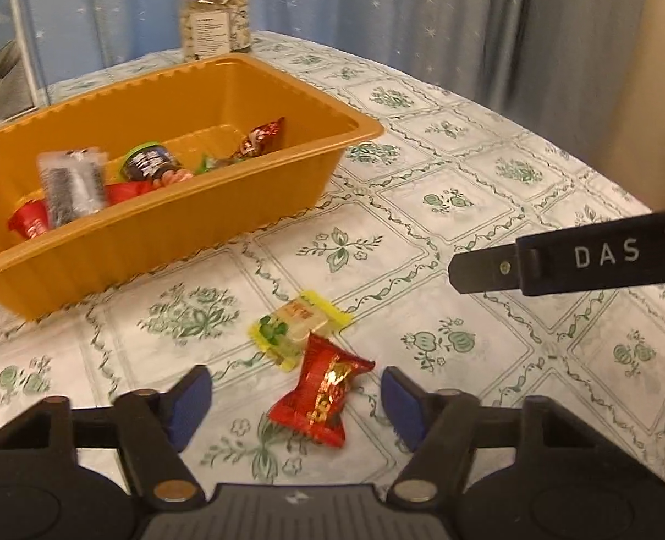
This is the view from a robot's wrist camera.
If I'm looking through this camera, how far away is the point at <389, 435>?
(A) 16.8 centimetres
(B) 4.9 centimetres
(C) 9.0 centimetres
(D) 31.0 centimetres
A
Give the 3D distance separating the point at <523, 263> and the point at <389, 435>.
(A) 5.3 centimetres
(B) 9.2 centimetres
B
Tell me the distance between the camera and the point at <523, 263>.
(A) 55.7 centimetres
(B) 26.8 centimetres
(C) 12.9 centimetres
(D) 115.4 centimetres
C
